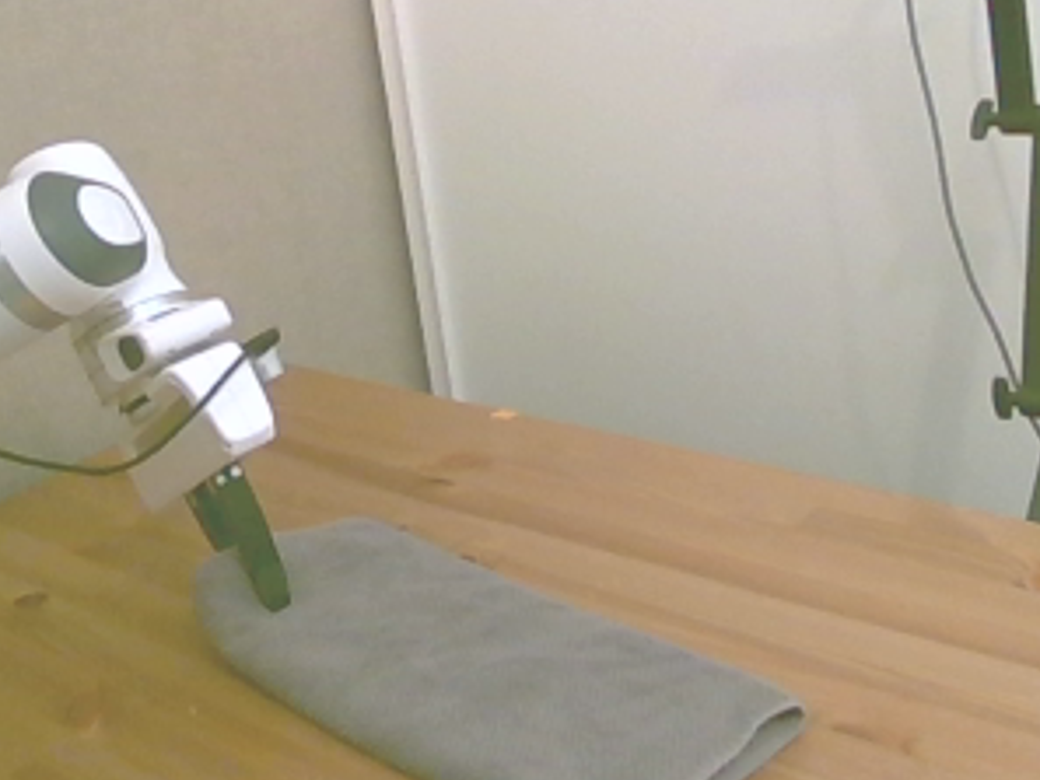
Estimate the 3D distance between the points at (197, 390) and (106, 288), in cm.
8.7
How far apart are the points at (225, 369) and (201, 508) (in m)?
0.132
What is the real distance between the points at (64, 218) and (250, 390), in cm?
15.8
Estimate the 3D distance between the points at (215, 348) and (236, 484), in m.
0.099
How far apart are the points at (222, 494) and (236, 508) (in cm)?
1.3
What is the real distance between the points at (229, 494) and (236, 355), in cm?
10.0
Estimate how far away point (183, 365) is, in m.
0.884
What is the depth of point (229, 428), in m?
0.873
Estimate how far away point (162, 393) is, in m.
0.921
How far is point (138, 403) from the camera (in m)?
0.941
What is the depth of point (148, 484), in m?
1.008
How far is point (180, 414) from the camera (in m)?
0.925
